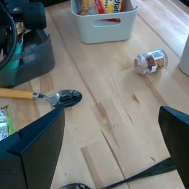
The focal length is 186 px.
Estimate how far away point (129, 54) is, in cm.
41.1
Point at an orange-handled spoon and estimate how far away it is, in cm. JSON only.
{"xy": [40, 96], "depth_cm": 35.0}
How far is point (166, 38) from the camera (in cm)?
43.4
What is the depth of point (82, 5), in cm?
45.6
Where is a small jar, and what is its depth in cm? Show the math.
Pixel: (150, 61)
Edges: (135, 66), (167, 58)
Span in pixels = sqrt((167 - 135)^2 + (66 - 58)^2) = 33 px
Real span ≈ 6.3 cm
Distance from the camera = focal length * real span / span in pixels = 186 * 6.3 / 33 = 35.5 cm
